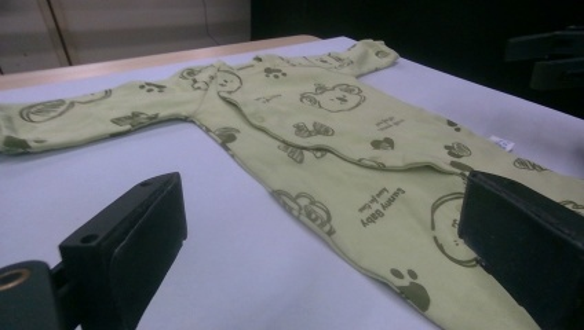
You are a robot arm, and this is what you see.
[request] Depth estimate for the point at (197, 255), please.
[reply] ~17.9 cm
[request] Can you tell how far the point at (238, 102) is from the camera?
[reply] ~31.5 cm
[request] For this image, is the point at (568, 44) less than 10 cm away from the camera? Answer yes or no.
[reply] no
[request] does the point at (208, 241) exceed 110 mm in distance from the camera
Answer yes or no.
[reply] yes
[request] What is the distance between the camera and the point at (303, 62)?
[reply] ~46.6 cm
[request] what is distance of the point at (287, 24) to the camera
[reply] ~138.6 cm
